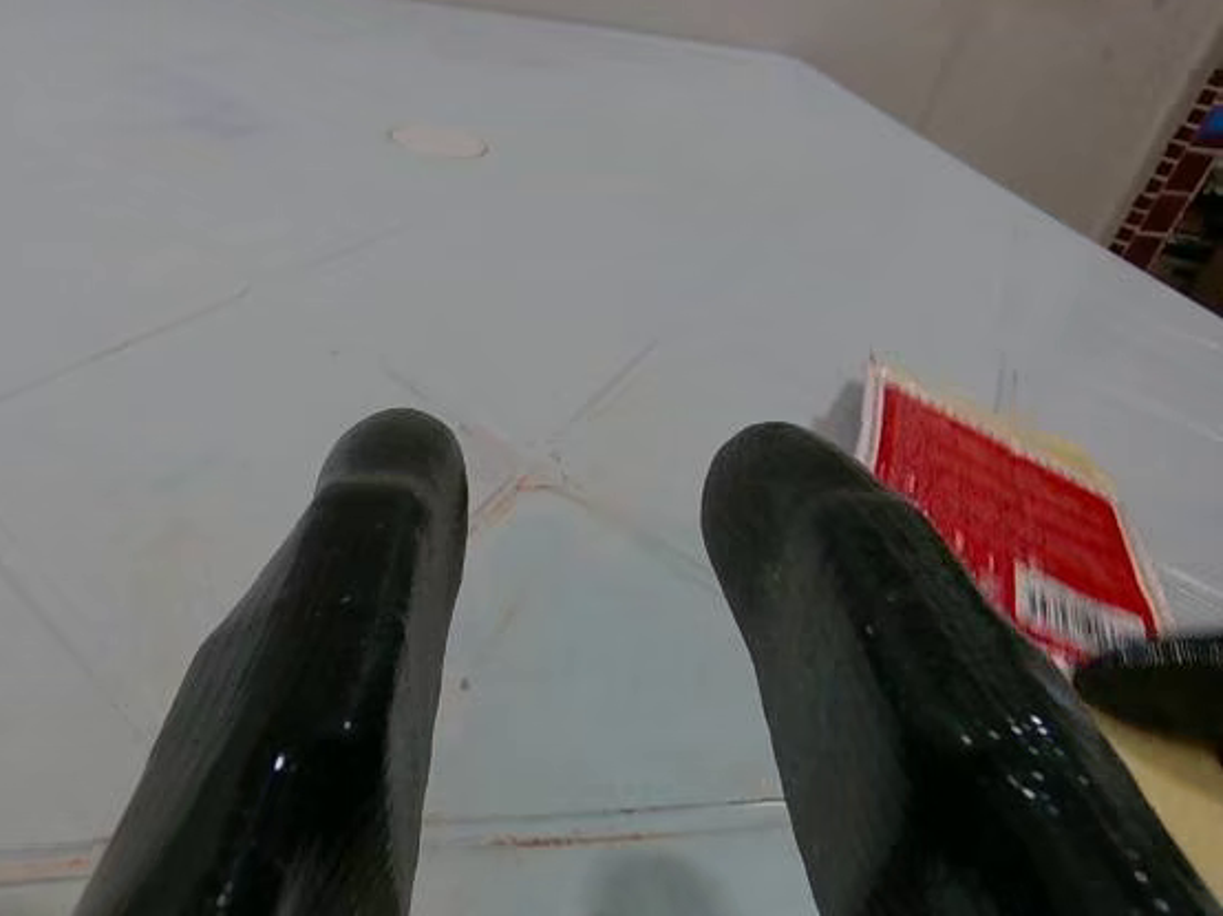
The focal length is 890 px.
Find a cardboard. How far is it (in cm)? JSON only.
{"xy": [1003, 510], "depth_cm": 23.1}
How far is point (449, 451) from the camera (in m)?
0.10
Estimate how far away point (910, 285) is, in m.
0.39
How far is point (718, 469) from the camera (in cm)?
10.4
